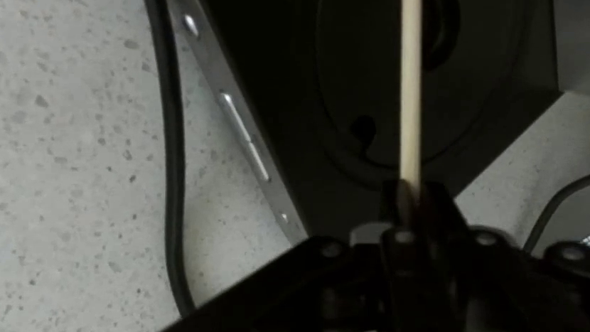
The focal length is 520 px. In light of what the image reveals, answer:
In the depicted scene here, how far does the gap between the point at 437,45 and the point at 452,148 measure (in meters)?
0.050

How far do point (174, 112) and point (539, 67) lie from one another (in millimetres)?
187

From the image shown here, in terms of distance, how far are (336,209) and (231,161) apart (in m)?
0.047

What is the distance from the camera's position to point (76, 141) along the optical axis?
17.4 centimetres

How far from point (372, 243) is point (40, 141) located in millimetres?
109

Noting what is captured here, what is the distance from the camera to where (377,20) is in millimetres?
183

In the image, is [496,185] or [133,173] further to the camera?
[496,185]

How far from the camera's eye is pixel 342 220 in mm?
203

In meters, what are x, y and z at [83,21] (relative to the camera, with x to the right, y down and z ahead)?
(-0.065, -0.045, 0.163)

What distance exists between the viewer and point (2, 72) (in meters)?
0.156

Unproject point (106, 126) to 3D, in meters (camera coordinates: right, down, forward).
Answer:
(-0.063, -0.013, 0.178)

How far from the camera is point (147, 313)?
0.212 m

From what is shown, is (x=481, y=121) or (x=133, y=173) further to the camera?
(x=481, y=121)

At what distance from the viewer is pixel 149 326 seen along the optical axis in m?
0.214

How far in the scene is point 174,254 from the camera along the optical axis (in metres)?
0.202

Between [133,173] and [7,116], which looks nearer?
[7,116]

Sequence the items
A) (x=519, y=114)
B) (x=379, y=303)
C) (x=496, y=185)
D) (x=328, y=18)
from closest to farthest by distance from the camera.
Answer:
1. (x=379, y=303)
2. (x=328, y=18)
3. (x=519, y=114)
4. (x=496, y=185)

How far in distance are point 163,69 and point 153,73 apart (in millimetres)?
18

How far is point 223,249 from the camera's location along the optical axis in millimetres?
221

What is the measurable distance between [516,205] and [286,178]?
0.781 feet

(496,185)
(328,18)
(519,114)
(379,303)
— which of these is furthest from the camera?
(496,185)

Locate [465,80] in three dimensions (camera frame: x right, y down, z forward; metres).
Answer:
(0.076, -0.038, 0.227)

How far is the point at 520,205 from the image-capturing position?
1.182 ft
